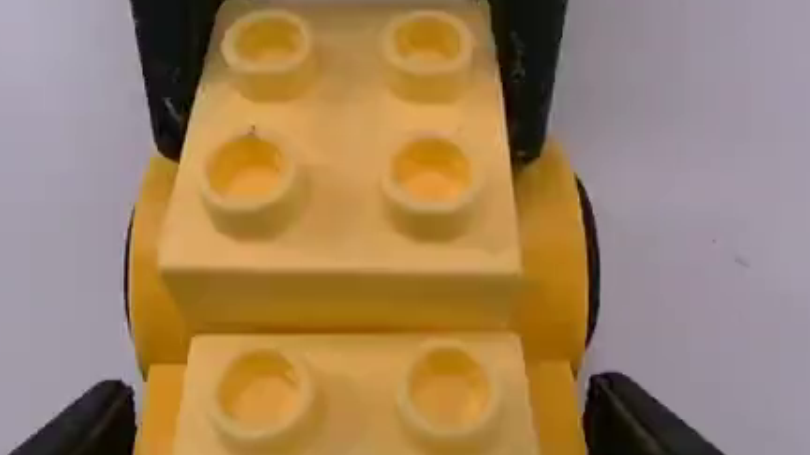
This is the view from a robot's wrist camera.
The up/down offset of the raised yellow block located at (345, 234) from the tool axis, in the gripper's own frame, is thirty-five millimetres up.
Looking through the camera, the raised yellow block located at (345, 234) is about sixty-nine millimetres away.
